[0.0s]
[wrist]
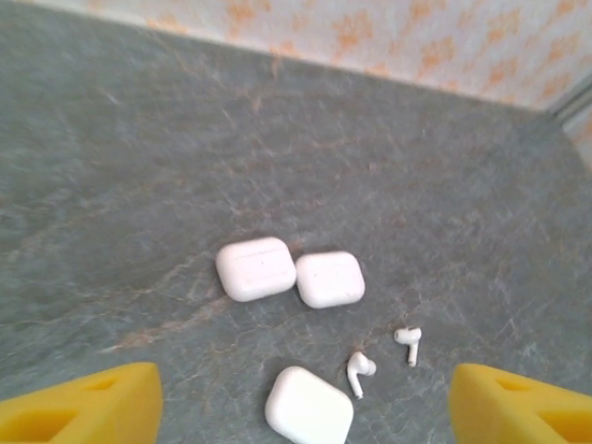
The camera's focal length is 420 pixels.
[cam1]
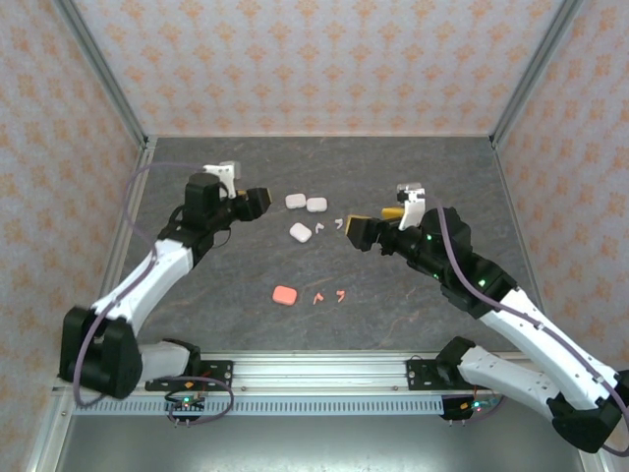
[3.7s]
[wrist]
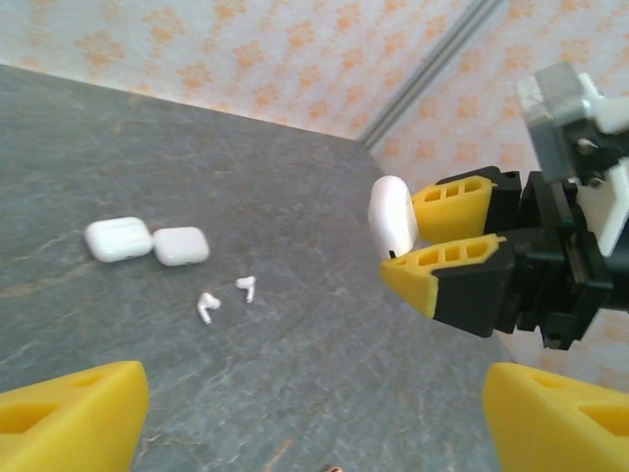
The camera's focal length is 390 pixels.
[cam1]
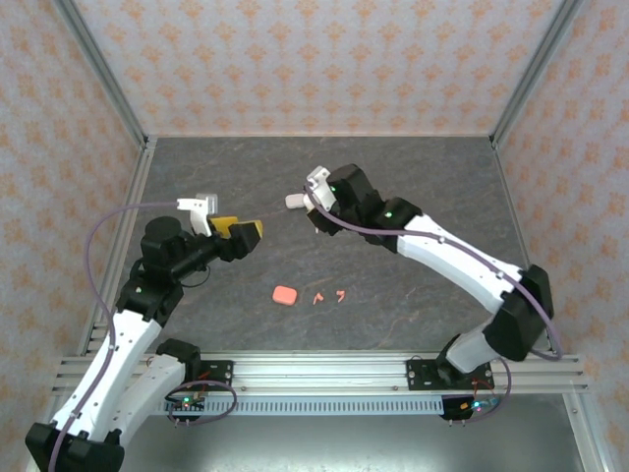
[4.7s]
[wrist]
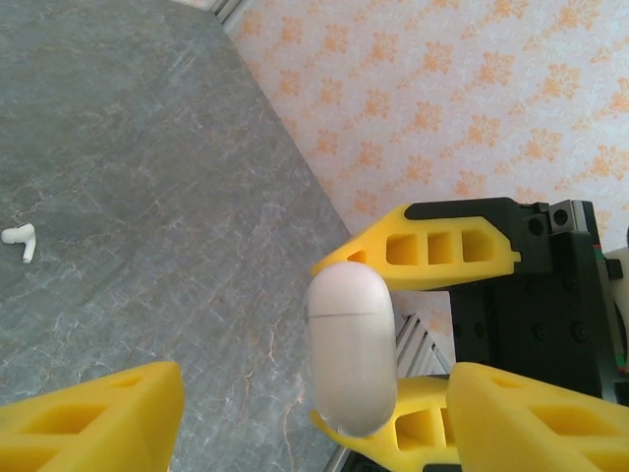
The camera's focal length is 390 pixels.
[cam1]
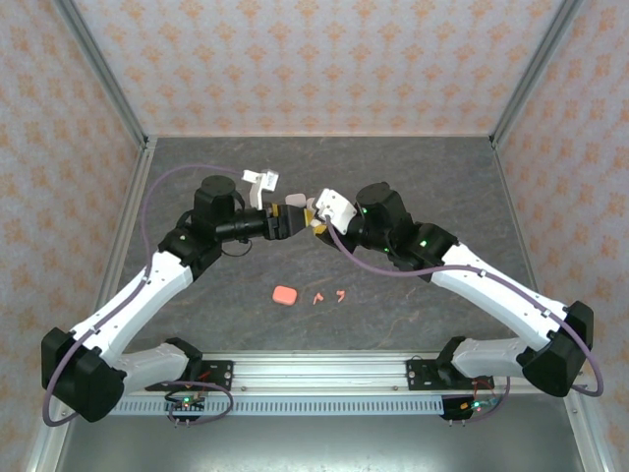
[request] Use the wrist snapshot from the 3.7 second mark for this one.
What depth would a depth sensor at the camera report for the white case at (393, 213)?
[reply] 21.0 centimetres
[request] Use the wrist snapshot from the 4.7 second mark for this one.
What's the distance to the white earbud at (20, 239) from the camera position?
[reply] 31.2 centimetres
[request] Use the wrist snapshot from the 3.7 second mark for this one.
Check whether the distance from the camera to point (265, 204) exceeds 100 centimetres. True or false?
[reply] false
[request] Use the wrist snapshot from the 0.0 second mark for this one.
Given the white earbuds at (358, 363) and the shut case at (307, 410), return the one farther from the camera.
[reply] the white earbuds
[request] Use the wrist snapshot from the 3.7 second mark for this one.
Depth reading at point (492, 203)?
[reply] 22.7 centimetres
